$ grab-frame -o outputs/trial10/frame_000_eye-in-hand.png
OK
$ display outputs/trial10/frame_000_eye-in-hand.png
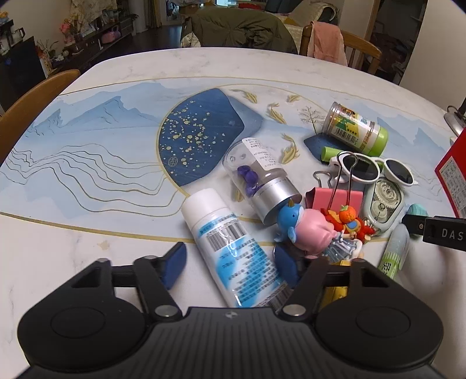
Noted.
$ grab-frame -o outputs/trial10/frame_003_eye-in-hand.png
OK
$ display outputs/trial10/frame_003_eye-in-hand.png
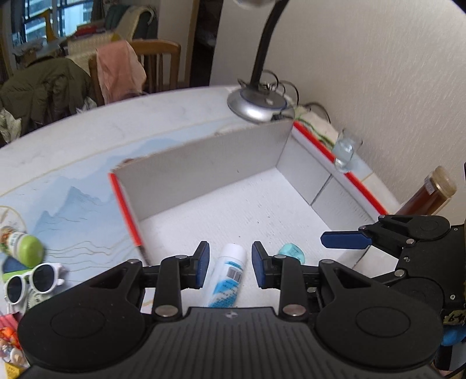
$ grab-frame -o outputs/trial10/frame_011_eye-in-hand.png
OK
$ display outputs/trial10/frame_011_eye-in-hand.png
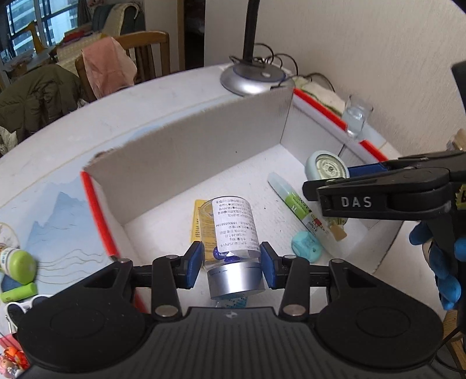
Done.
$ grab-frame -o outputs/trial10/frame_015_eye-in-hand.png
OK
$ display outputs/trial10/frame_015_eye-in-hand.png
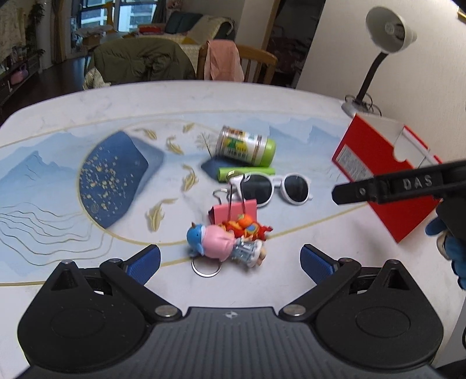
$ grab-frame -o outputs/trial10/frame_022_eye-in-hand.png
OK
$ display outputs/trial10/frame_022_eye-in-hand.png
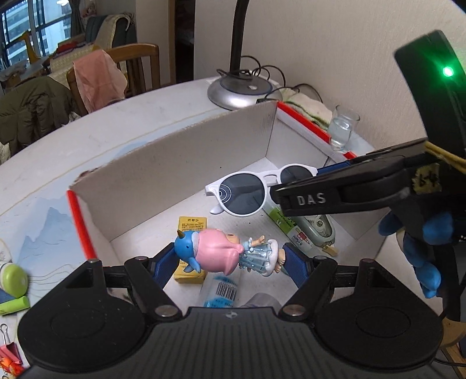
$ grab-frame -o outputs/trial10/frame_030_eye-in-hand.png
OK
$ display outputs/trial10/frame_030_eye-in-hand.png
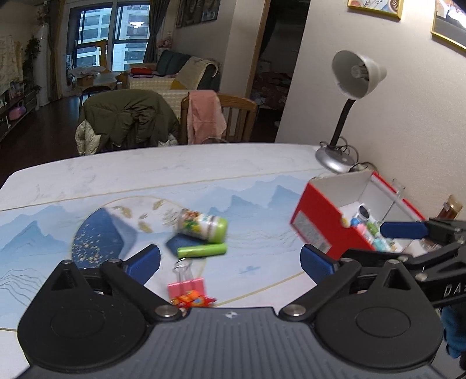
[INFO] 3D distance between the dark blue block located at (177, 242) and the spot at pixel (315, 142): 38 inches
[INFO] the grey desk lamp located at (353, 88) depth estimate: 19 inches
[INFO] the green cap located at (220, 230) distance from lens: 14 inches
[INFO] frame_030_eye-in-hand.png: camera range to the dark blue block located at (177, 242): 14 inches
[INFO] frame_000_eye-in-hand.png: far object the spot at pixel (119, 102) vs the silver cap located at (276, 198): The spot at pixel (119, 102)
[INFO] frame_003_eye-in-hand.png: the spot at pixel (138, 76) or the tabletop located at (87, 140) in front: The tabletop located at (87, 140)
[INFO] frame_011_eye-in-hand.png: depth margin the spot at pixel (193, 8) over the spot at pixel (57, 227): 90 inches
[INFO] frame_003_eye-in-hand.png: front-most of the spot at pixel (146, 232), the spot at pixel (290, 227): The spot at pixel (146, 232)
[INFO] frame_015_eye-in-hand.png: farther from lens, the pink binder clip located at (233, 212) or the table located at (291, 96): The table
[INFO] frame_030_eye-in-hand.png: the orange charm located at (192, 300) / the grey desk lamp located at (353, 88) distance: 25 inches
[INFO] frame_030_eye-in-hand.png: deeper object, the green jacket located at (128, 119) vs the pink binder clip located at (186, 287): The green jacket
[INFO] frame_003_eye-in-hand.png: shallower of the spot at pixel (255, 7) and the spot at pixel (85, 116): The spot at pixel (85, 116)
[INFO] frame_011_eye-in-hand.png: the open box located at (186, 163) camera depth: 10 inches
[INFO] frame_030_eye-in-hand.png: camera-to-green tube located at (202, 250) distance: 13 inches
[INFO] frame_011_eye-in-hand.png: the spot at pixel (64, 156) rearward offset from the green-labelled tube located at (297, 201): 2 inches
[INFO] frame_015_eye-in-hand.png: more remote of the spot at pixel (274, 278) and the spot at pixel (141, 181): The spot at pixel (141, 181)
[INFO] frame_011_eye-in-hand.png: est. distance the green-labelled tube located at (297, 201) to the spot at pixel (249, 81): 12 inches
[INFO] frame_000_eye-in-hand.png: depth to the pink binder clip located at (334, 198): 7 inches
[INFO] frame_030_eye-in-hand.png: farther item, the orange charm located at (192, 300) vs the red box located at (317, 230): The red box
